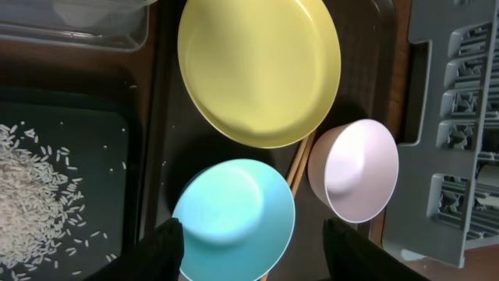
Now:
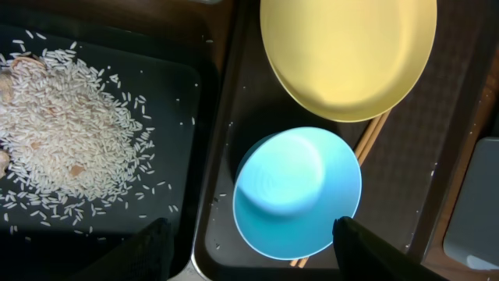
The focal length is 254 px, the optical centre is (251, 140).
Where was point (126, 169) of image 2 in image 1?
[53, 226]
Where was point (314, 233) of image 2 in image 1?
[258, 257]
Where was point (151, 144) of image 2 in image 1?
[80, 195]
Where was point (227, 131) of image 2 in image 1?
[161, 171]
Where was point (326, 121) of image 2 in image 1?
[256, 150]
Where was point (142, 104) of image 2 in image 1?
[65, 156]
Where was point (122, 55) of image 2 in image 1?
[38, 109]
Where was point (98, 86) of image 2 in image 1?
[11, 143]
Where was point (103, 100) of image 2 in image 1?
[18, 157]
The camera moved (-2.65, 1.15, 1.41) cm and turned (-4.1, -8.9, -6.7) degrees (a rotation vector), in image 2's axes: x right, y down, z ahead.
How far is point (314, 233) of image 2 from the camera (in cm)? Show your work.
Same point in image 1: (258, 257)
Lens distortion: small
With the camera's turn undone = (258, 257) rotated by (4.1, 8.9, 6.7) degrees = (285, 239)
Parallax in x = 285 − 314 = -29 px
Pixels from centre = 285 − 251 = 34 px
Depth = (focal length × move right − pixels from centre × move ahead) ÷ parallax = (254 × (-2.65) − 34 × 1.41) ÷ (-29) = (-673.1 − 47.94) ÷ (-29) = -721.04 ÷ (-29) = 24.9 cm
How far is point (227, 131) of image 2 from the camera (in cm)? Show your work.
Same point in image 1: (161, 171)
Lens distortion: small
With the camera's turn undone = (161, 171) rotated by (4.1, 8.9, 6.7) degrees = (202, 144)
Parallax in x = 202 − 227 = -25 px
Pixels from centre = 202 − 251 = -49 px
Depth = (focal length × move right − pixels from centre × move ahead) ÷ parallax = (254 × (-2.65) − (-49) × 1.41) ÷ (-25) = (-673.1 − (-69.09)) ÷ (-25) = -604.01 ÷ (-25) = 24.2 cm
